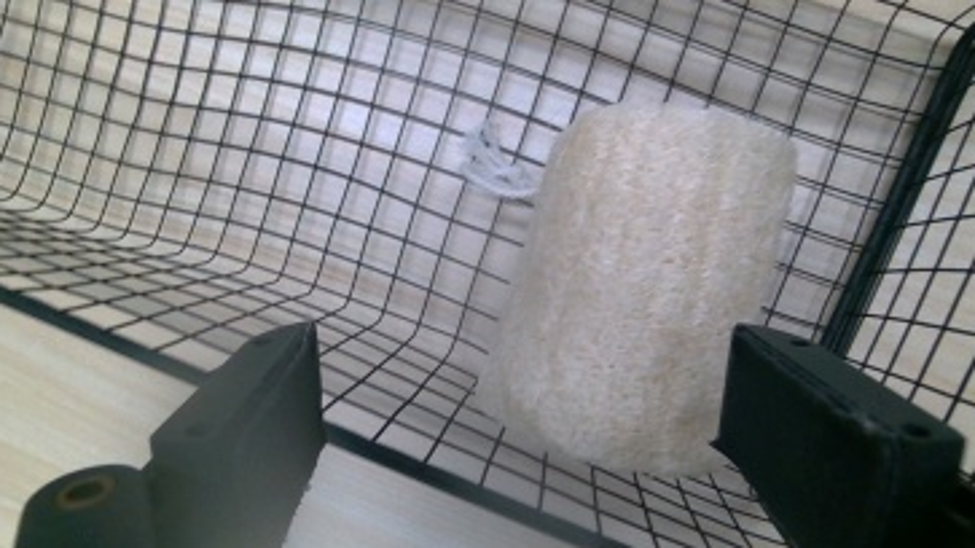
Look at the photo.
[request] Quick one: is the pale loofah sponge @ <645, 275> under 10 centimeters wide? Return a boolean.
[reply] True
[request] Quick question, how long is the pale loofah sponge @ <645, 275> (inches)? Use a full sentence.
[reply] The estimate for the length of the pale loofah sponge @ <645, 275> is 3.0 inches.
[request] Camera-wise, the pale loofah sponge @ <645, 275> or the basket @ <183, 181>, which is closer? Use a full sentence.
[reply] From the camera's viewpoint, the closer of the pale loofah sponge @ <645, 275> and the basket @ <183, 181> is the pale loofah sponge.
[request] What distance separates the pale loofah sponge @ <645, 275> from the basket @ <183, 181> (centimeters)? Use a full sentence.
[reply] From the pale loofah sponge @ <645, 275> to the basket @ <183, 181> it is 17.4 centimeters.
